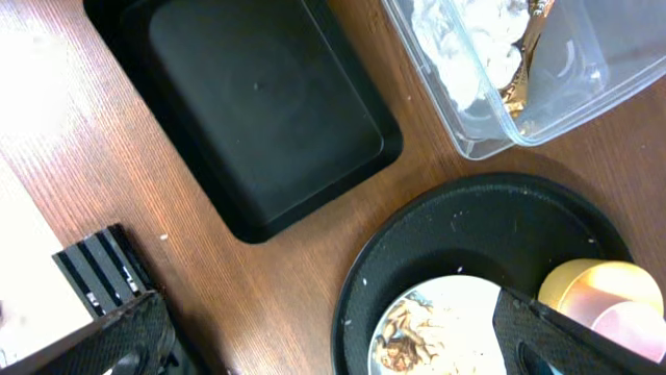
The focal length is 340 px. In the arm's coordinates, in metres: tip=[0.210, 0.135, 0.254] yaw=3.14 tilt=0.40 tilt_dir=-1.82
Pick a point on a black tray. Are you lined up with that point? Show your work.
Black tray: pixel (261, 116)
Going straight down, the gripper lands at: (306, 203)
Offset right in the image ≈ -0.046 m
Offset up in the image ≈ 0.089 m
Image right, in the arm's axes = (cos(yaw), sin(yaw)) = (cos(3.14), sin(3.14)) = (-1.000, 0.002)
Image up, in the arm's axes = (-sin(yaw), cos(yaw)) = (-0.002, -1.000)
Move = offset right × image right + offset up × image up = -0.046 × (-1.000, 0.002) + 0.089 × (-0.002, -1.000) = (0.046, -0.089) m
Goal = tip + move = (0.210, 0.135) + (0.046, -0.089) = (0.256, 0.046) m
Distance to move = √(0.046² + (-0.089)²) = 0.100 m
Lined up (within 0.02 m)? 0.100 ≥ 0.02, so no
